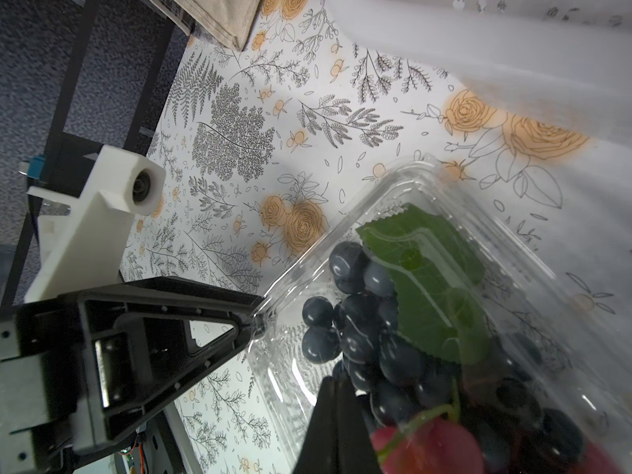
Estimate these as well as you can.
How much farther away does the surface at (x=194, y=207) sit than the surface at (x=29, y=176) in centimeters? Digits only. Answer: 19
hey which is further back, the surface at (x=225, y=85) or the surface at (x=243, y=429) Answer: surface at (x=225, y=85)
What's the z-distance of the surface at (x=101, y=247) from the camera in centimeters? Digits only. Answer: 15
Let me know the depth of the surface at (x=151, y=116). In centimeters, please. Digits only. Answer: 47
